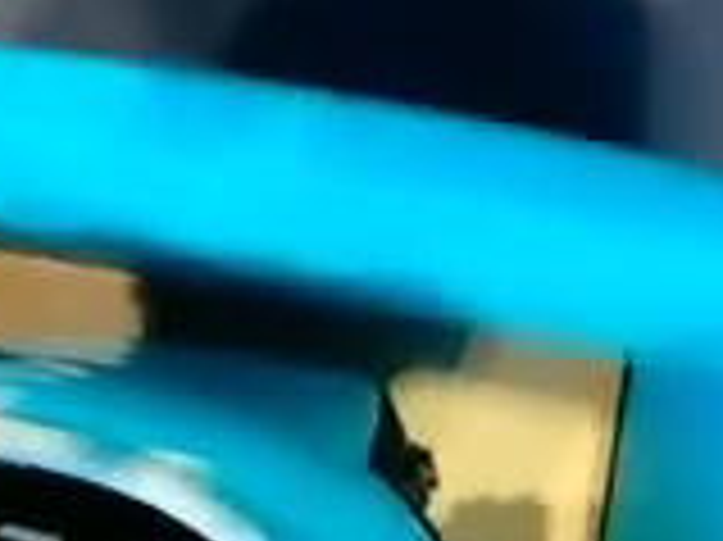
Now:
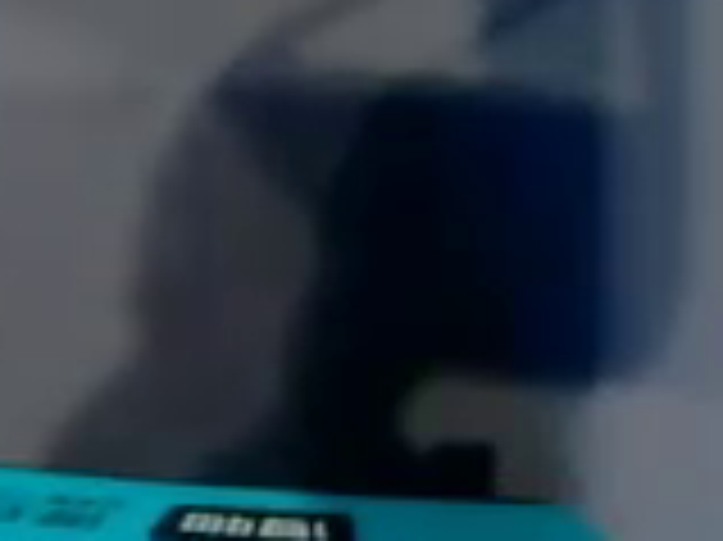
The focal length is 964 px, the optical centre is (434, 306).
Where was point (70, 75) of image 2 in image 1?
out of view
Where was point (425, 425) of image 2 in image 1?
hidden
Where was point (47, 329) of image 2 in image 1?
out of view
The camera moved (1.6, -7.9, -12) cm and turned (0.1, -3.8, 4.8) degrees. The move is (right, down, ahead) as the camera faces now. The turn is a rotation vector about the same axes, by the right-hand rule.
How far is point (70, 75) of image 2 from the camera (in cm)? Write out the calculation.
In image 1: out of view, so can't triangulate
Estimated depth ≈ 33.7 cm
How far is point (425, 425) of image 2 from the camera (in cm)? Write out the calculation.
In image 1: hidden, so can't triangulate
Estimated depth ≈ 34.6 cm
